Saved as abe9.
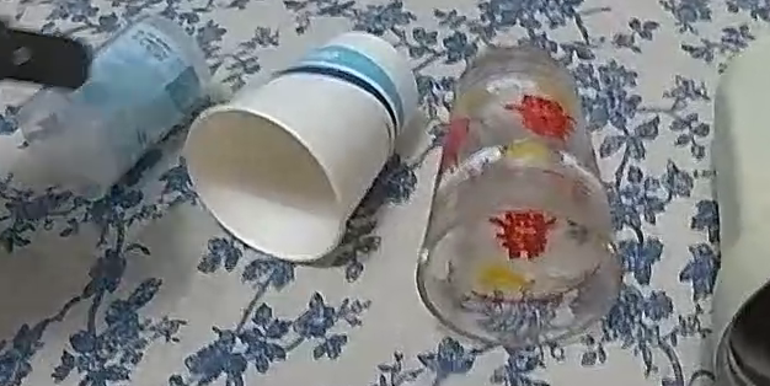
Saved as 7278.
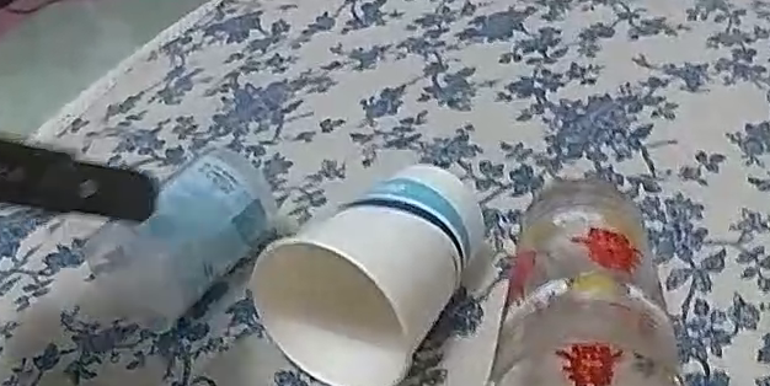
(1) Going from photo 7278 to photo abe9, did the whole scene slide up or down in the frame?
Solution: Up.
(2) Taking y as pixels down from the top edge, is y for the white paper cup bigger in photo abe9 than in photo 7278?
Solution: No.
